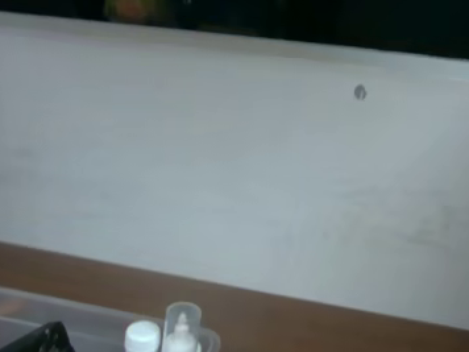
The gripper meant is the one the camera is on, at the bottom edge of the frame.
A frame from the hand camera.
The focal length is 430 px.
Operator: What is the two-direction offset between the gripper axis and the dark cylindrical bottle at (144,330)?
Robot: Left: 12.2 centimetres; down: 20.6 centimetres
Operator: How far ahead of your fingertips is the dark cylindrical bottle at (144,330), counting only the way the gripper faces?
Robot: ~22.6 centimetres
